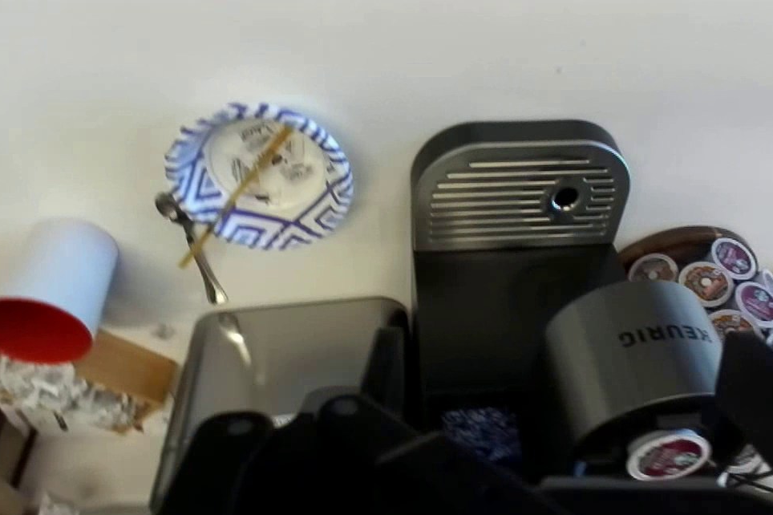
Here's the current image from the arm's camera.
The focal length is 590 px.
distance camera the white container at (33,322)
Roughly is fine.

Approximately 0.52 m

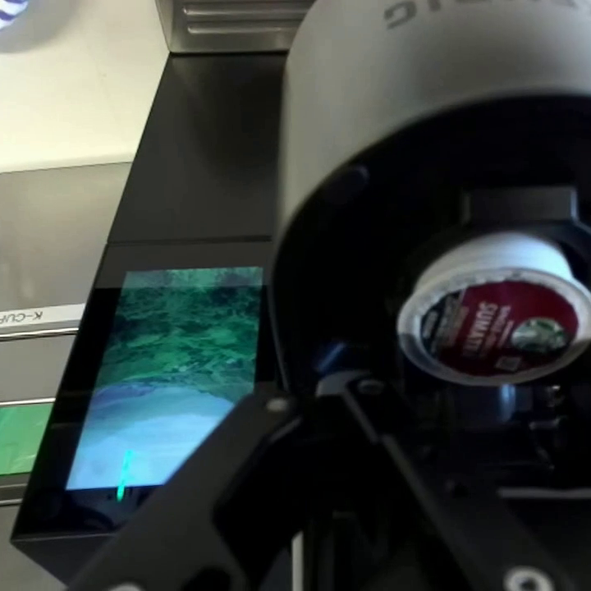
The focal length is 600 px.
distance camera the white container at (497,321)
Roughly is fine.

Approximately 0.15 m

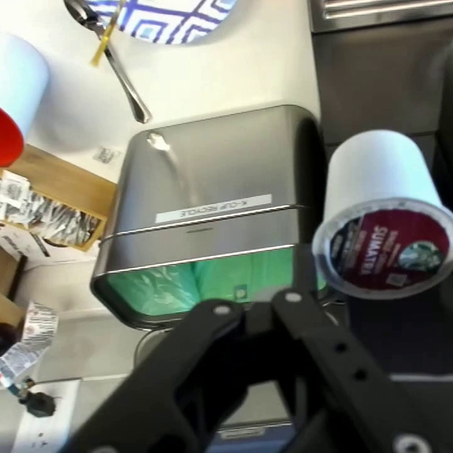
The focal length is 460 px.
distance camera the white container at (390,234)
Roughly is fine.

Approximately 0.15 m

